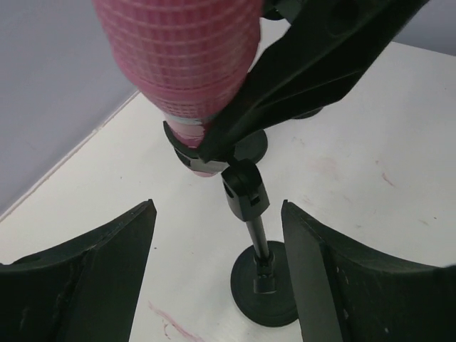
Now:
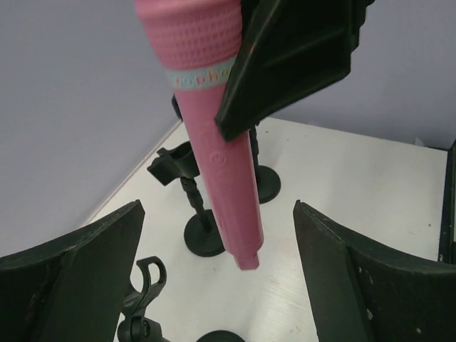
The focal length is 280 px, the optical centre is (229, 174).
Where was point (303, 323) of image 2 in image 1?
hidden
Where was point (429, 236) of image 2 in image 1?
out of view
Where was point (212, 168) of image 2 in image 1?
moved
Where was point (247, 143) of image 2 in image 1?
moved
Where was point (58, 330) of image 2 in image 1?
on the gripper
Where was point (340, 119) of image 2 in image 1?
[409, 30]
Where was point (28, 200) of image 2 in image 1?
[39, 86]
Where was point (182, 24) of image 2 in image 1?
moved
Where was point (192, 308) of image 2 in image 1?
[214, 219]
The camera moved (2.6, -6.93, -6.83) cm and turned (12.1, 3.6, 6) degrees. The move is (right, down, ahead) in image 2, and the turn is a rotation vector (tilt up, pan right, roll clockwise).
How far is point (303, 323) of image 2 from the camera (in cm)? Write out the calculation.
In image 1: hidden, so can't triangulate
Depth by eye ~ 45.8 cm
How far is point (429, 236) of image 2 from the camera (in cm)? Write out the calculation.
In image 1: out of view, so can't triangulate
Depth by eye ~ 51.9 cm
